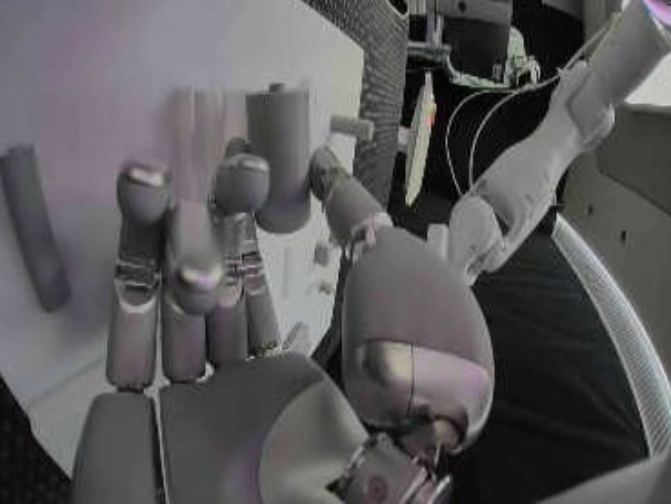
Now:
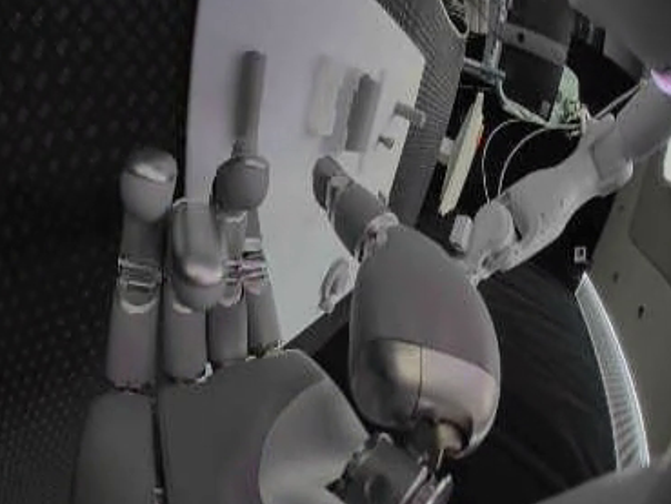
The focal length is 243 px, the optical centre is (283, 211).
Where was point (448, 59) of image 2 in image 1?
[391, 44]
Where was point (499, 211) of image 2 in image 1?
[478, 209]
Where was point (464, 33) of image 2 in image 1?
[405, 13]
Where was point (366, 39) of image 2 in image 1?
[263, 40]
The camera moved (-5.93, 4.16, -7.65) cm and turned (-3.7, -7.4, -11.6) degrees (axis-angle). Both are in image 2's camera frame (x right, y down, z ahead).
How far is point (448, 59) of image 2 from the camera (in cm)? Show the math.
Match in image 1: (391, 44)
Lens distortion: too large to triangulate
Depth by eye ~ 43.8 cm
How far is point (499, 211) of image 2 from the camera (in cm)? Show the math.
Match in image 1: (478, 209)
Lens distortion: too large to triangulate
Depth by eye ~ 34.0 cm
